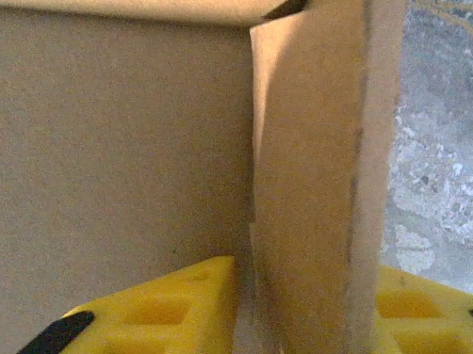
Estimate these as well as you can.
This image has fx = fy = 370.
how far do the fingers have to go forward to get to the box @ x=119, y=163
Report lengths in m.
0.014

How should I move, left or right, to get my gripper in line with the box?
left

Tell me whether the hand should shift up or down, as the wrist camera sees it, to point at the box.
up

